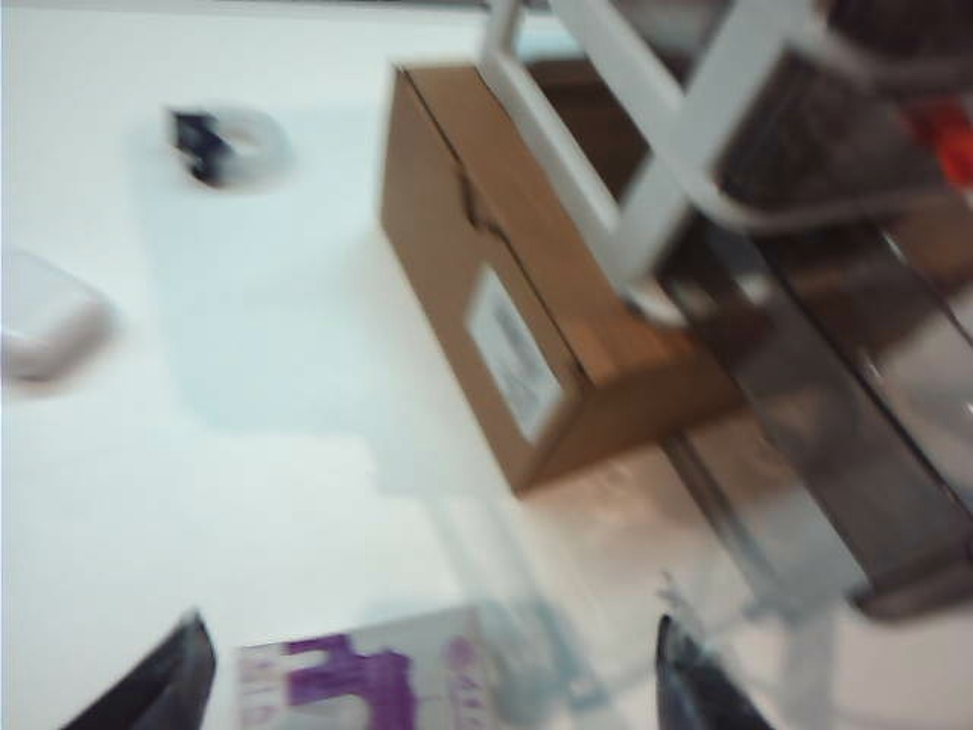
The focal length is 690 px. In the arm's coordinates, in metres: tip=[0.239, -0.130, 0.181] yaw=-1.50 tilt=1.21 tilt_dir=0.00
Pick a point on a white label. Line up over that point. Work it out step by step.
White label: at (525, 403)
Where the gripper would land: below the image
Offset right in the image ≈ 0.039 m
Offset up in the image ≈ 0.122 m
Image right, in the arm's axes = (cos(yaw), sin(yaw)) = (cos(-1.50), sin(-1.50)) = (0.071, -0.997)
Image up, in the arm's axes = (-sin(yaw), cos(yaw)) = (0.997, 0.071)
Move = offset right * image right + offset up * image up = 0.039 * (0.071, -0.997) + 0.122 * (0.997, 0.071) = (0.124, -0.030) m
Target = tip + move = (0.239, -0.130) + (0.124, -0.030) = (0.363, -0.160) m
Distance to move = sqrt(0.124^2 + (-0.030)^2) = 0.128 m
Already lined up (within 0.02 m)? 0.128 >= 0.02, so no
